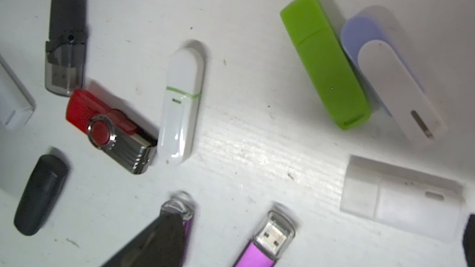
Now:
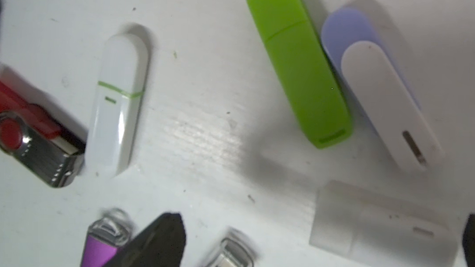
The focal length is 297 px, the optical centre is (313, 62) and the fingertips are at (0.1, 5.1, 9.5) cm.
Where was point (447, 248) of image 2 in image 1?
[455, 208]
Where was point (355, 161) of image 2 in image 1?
[374, 139]
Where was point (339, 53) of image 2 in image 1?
[356, 51]
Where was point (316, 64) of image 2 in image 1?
[338, 61]
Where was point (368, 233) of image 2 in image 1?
[388, 199]
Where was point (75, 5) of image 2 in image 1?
[145, 28]
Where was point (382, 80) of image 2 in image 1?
[392, 71]
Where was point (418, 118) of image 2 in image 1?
[423, 99]
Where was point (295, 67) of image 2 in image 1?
[321, 65]
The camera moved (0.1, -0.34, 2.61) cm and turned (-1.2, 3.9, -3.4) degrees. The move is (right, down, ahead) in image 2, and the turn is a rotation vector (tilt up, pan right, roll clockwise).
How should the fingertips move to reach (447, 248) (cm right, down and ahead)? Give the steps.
In image 1: (455, 208)
Lens distortion: small
With the camera's turn undone = (455, 208) rotated by (1.2, -3.9, 3.4) degrees = (421, 204)
Disparity in y = 204 - 248 = -44 px
Pixels from centre = 204 - 62 = 142 px
Depth = (focal length * move down - pixels from centre * move ahead) / disparity = (297 * (-0.34) - 142 * 2.61) / (-44) = (-100.98 - 370.62) / (-44) = -471.6 / (-44) = 10.7 cm
Right of the camera ≈ 4.8 cm
Down from the camera ≈ 6.3 cm
Offset = (right, down, depth) - fingertips = (4.8, 6.3, 10.7) - (0.1, 5.1, 9.5) = (4.7, 1.2, 1.2) cm
Is that point where the fingertips would close? maybe
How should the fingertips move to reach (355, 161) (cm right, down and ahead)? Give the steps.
In image 1: (374, 139)
Lens distortion: small
With the camera's turn undone = (374, 139) rotated by (1.2, -3.9, 3.4) degrees = (349, 134)
Disparity in y = 134 - 161 = -27 px
Pixels from centre = 134 - 62 = 72 px
Depth = (focal length * move down - pixels from centre * move ahead) / disparity = (297 * (-0.34) - 72 * 2.61) / (-27) = (-100.98 - 187.92) / (-27) = -288.9 / (-27) = 10.7 cm
Right of the camera ≈ 1.5 cm
Down from the camera ≈ 3.3 cm
Offset = (right, down, depth) - fingertips = (1.5, 3.3, 10.7) - (0.1, 5.1, 9.5) = (1.4, -1.8, 1.2) cm
Is that point where the fingertips would close? no
